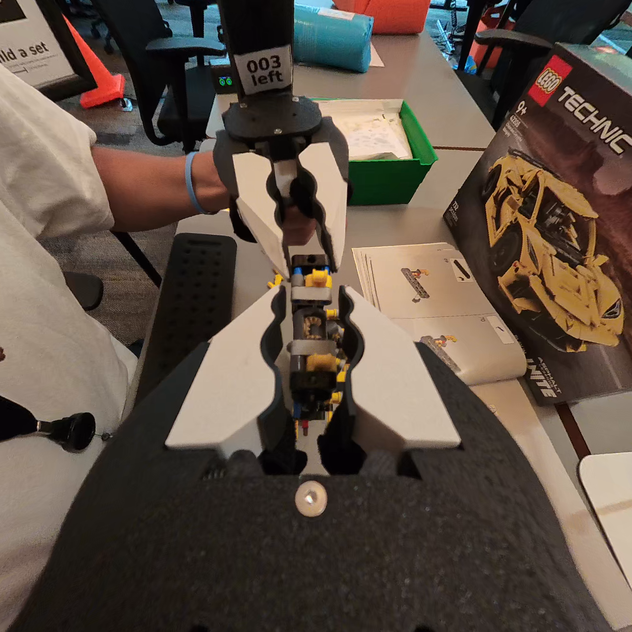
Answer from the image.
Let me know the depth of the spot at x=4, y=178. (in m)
About 0.243 m

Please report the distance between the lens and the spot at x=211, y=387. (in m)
About 0.077 m

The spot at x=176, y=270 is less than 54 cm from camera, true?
Yes

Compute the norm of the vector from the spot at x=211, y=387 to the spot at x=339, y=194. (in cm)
About 14.4 cm

